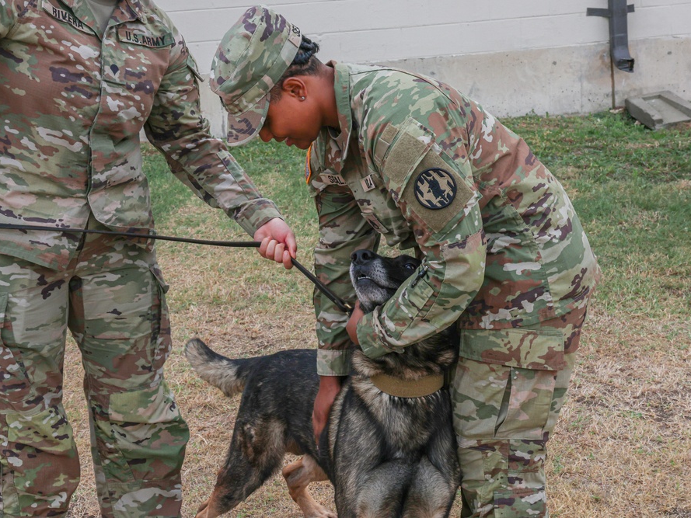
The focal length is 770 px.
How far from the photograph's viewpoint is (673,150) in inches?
319

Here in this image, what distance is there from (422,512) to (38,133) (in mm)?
1808

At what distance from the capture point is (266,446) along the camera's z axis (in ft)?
10.9

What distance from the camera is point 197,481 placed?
390 cm

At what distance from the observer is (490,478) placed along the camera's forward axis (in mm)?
2450

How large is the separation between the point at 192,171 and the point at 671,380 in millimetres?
3062

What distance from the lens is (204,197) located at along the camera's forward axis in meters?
3.11

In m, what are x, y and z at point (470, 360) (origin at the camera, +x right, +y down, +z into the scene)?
(0.40, 0.32, 2.44)

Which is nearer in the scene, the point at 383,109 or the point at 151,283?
the point at 383,109

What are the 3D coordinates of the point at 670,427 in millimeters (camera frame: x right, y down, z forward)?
(1715, 890, 4053)

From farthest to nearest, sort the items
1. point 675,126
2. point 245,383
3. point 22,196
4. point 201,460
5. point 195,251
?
point 675,126, point 195,251, point 201,460, point 245,383, point 22,196

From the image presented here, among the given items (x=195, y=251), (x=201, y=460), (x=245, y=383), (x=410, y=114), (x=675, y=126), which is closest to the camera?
(x=410, y=114)

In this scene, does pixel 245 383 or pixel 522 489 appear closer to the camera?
pixel 522 489

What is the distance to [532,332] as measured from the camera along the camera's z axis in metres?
2.35

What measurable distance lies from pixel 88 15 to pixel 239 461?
1915 mm

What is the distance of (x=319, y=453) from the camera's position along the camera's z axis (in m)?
3.03

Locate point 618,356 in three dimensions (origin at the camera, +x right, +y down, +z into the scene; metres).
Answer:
(1.69, 0.60, 4.77)

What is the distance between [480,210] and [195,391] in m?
2.83

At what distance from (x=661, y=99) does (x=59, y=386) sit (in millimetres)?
8548

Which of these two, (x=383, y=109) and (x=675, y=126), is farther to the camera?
(x=675, y=126)

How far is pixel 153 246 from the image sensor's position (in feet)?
9.91

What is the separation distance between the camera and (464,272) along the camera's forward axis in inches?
83.5

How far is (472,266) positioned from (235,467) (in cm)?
174
